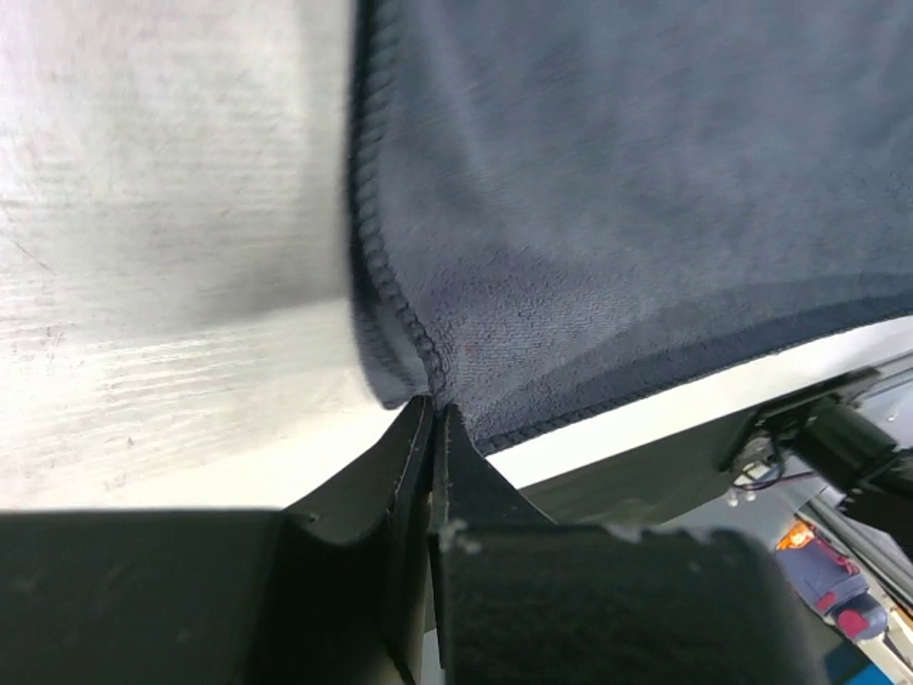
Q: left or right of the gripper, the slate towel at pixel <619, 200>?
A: right
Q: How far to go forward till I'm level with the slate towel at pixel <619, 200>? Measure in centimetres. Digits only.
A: 8.8
